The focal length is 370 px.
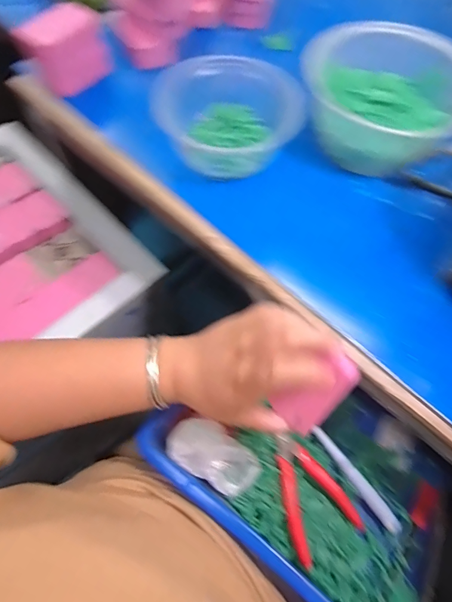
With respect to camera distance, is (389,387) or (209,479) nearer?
(389,387)

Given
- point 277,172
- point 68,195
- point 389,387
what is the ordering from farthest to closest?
point 68,195 → point 277,172 → point 389,387

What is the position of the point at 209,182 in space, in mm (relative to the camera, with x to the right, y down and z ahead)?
(-17, -128, 402)

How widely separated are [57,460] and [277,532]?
0.869 feet

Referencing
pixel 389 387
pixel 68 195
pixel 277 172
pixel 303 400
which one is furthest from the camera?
pixel 68 195

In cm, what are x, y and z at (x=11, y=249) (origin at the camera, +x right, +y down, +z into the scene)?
(-31.8, -7.7, 55.0)

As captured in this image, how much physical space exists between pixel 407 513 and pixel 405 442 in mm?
67

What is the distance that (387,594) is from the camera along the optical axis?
0.337m

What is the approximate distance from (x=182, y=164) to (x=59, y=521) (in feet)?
1.073

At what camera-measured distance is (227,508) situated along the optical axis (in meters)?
0.353

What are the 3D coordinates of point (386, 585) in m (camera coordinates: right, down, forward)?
(0.148, 0.264, 0.341)

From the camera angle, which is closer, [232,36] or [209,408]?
[209,408]

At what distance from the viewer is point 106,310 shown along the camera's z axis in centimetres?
48.3

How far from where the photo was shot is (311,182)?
40.3cm

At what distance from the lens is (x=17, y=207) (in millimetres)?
568

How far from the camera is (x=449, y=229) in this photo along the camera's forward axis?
354 millimetres

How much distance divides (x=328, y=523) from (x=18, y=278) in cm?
50.4

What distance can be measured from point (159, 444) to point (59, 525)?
0.150 metres

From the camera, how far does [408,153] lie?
356 millimetres

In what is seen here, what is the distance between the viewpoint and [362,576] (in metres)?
0.342

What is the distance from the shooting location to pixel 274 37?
0.500 meters

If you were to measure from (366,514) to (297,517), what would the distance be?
0.075 meters

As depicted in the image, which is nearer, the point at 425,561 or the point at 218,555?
the point at 218,555
